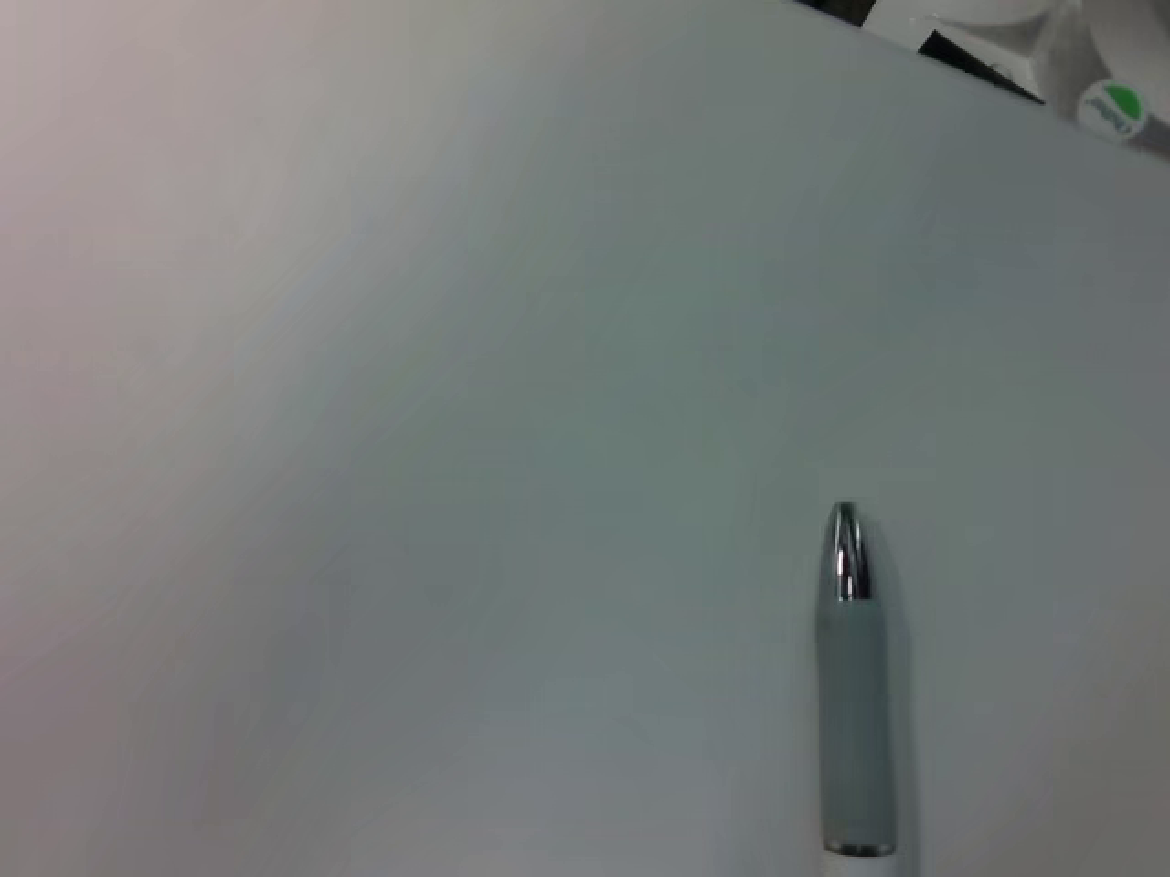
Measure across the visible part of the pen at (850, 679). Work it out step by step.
Real span ≈ 1.1 cm
Opposite edges: (817, 681), (887, 678)
Span in the image = √((887 - 817)² + (681 - 678)²) = 70 px
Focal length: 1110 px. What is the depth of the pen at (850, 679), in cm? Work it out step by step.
Depth = focal length · real span / span in the image = 1110 · 1.1 / 70 = 17.4 cm
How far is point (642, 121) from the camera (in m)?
0.208
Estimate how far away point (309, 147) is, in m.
0.220
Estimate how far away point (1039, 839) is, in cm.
18.1
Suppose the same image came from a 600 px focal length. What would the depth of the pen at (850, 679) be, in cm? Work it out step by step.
Depth = focal length · real span / span in the image = 600 · 1.1 / 70 = 9.4 cm
